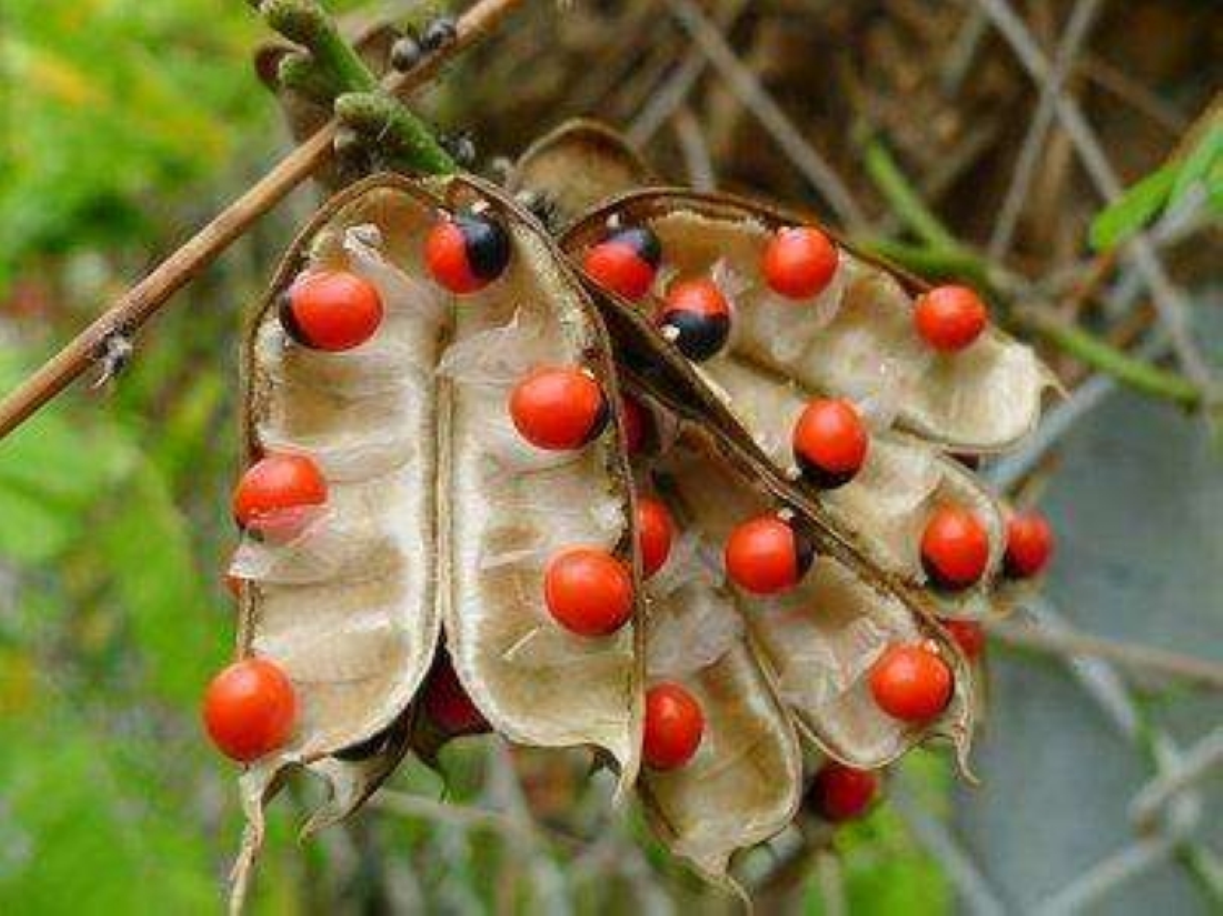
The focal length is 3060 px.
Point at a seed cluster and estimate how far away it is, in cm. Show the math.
Location: (667, 515)
Opposite edges: (256, 444), (1046, 561)
Apparent span = √((1046 - 256)² + (561 - 444)²) = 799 px
True span ≈ 5.5 cm
Depth = focal length · true span / apparent span = 3060 · 5.5 / 799 = 21.1 cm
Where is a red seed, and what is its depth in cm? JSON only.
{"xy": [250, 709], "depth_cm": 19.5}
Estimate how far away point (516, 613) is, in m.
0.20
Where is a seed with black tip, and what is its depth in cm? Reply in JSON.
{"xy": [695, 318], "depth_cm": 21.4}
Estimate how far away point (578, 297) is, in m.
0.20
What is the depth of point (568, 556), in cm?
20.0
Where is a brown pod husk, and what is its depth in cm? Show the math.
Location: (431, 497)
Opposite edges: (392, 766), (426, 184)
Apparent span = √((426 - 392)² + (766 - 184)²) = 583 px
True span ≈ 3.9 cm
Depth = focal length · true span / apparent span = 3060 · 3.9 / 583 = 20.5 cm
